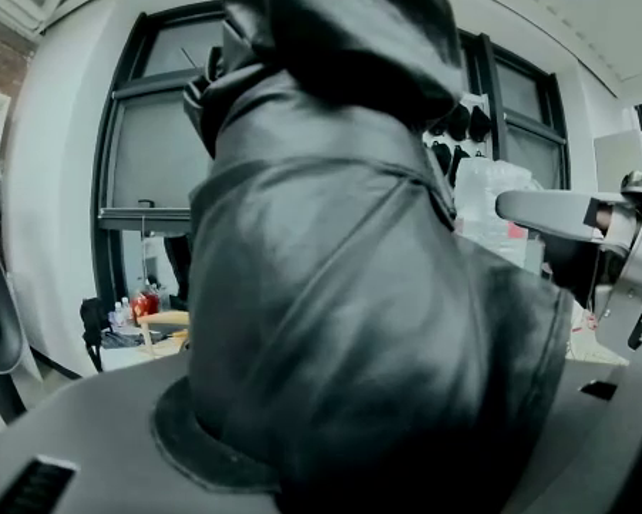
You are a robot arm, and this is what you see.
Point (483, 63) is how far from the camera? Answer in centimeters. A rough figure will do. around 88 centimeters
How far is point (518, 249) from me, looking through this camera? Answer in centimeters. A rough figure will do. around 55 centimeters
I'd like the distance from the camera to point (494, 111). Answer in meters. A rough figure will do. around 0.92 meters
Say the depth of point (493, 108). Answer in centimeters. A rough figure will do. around 93 centimeters
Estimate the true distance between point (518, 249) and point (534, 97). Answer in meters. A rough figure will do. around 1.91 meters
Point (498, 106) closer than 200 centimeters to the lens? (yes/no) yes
